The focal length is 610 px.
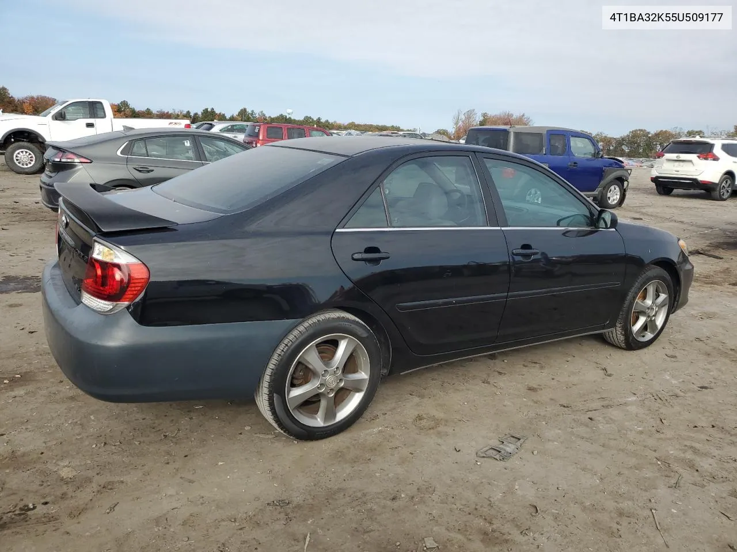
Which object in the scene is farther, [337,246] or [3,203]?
[3,203]

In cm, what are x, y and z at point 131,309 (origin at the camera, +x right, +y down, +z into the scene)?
(-104, 15, 268)

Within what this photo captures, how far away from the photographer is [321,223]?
312 centimetres

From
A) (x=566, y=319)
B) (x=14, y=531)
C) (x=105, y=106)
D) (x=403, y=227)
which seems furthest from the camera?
(x=105, y=106)

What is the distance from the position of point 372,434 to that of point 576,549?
1.21m

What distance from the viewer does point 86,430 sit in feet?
10.5

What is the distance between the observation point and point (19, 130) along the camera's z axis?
599 inches

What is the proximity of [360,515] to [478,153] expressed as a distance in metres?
2.32

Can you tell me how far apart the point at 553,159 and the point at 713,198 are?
6190mm

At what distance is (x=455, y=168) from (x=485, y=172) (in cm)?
21

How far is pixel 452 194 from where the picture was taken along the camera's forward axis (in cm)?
371

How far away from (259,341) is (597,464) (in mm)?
1840

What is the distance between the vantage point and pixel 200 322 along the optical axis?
279cm

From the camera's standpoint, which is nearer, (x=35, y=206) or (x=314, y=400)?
(x=314, y=400)

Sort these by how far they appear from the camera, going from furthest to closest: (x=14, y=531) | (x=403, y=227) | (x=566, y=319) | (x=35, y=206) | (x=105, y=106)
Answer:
(x=105, y=106), (x=35, y=206), (x=566, y=319), (x=403, y=227), (x=14, y=531)

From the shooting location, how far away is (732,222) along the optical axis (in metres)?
12.5

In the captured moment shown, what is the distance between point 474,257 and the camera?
361 centimetres

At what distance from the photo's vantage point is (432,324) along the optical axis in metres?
3.52

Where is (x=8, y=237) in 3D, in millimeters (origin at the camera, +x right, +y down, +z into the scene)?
(-4658, -503, 7855)

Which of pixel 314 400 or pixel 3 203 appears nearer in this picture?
pixel 314 400

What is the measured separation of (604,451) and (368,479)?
4.33 feet

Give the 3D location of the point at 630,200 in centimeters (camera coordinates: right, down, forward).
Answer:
(688, -198, 1598)

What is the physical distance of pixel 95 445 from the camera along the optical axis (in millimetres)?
3076
